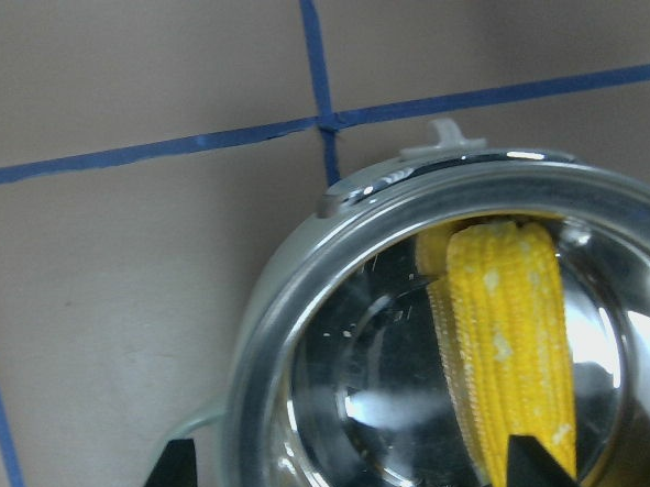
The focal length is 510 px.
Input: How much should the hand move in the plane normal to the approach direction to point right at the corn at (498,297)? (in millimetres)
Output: 83 mm to the right, then 32 mm up
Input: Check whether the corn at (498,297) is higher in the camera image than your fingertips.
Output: yes
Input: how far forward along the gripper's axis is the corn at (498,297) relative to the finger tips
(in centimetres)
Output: 9.8 cm
